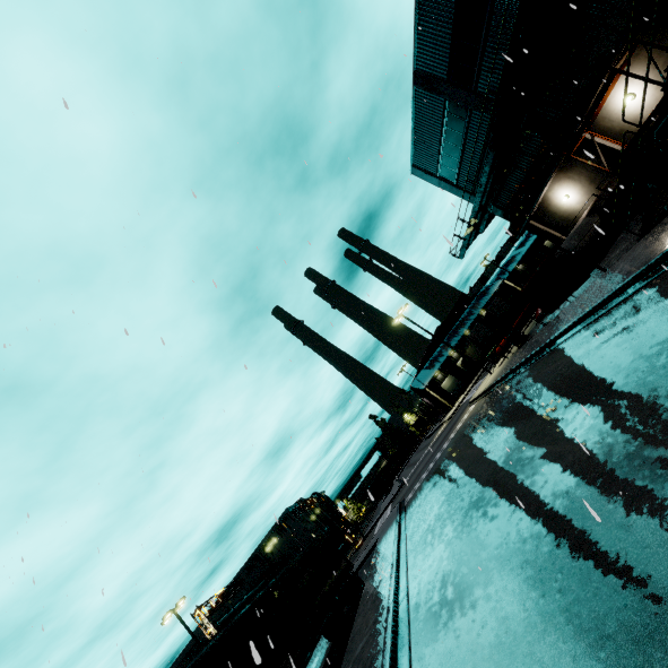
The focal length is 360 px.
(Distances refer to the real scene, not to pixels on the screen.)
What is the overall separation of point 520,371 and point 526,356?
93 centimetres

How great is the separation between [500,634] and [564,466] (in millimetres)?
3155

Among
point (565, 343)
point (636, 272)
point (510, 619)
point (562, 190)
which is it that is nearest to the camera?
point (510, 619)

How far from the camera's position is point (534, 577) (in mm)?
5350

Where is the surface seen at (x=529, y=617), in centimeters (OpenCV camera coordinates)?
(261, 376, 482)

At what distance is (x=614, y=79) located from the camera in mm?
16209

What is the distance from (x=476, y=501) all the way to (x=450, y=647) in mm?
5099

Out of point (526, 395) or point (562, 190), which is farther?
point (562, 190)

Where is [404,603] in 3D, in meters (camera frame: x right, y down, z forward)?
(2.07, 7.80, 10.57)

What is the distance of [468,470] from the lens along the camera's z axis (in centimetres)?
1501

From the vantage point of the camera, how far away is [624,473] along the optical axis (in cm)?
496

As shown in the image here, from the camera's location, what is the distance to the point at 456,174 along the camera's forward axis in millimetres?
27758

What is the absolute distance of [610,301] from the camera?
37.2 feet

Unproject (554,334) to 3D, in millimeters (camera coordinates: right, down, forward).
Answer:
(9598, -5, 15598)

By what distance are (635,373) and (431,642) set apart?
6513 millimetres

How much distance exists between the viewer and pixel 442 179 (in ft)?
95.3

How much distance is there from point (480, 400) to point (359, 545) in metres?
30.3

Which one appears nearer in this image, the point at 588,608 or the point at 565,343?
the point at 588,608

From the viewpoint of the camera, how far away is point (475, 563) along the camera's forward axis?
778cm

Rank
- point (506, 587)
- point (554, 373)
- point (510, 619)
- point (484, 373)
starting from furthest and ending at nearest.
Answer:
point (484, 373) → point (554, 373) → point (506, 587) → point (510, 619)

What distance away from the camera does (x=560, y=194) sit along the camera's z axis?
76.1 feet

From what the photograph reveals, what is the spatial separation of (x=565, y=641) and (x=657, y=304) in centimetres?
722

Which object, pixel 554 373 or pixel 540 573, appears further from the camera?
pixel 554 373
